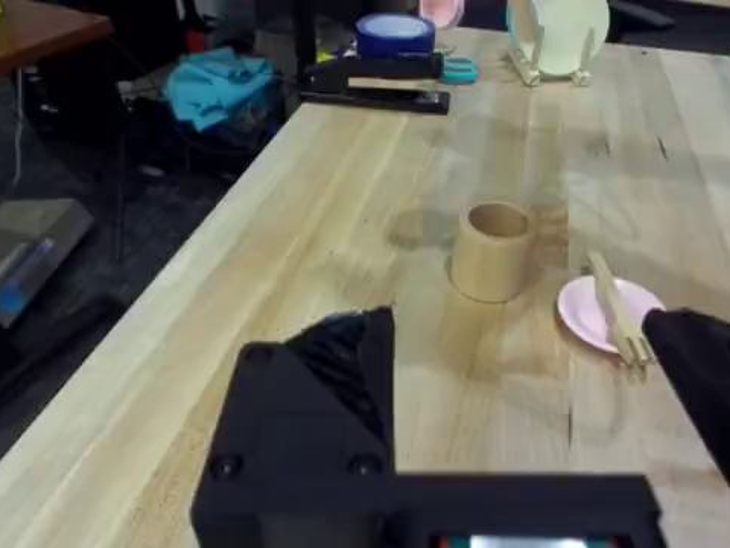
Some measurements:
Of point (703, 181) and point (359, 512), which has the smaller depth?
point (359, 512)
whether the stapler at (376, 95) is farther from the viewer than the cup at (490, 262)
yes
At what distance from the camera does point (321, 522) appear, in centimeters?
9.4 cm
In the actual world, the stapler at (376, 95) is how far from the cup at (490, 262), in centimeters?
34.9 cm
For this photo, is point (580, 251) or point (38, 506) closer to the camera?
point (38, 506)
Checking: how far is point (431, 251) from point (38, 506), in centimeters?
31.6 cm
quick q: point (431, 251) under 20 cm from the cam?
no
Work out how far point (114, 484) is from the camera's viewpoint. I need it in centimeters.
31.4 cm
